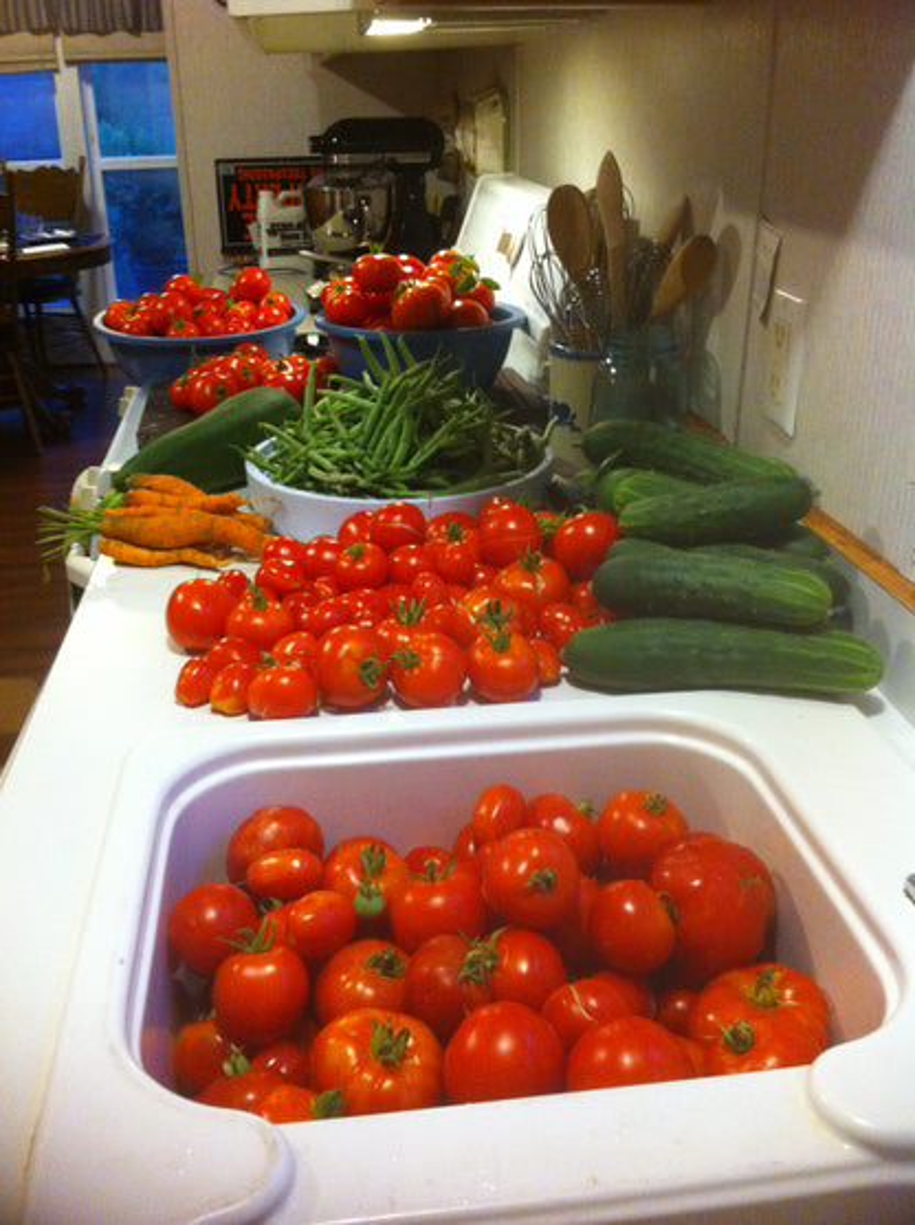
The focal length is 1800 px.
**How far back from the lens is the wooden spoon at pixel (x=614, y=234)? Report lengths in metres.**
Roughly 1.83 m

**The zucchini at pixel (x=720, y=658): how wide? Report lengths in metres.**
Roughly 0.05 m

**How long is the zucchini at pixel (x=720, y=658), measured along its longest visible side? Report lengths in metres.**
Roughly 0.25 m

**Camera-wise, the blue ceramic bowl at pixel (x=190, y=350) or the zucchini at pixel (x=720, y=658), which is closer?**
The zucchini

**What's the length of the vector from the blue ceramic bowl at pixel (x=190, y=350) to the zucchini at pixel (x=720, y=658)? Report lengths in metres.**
Roughly 1.10 m

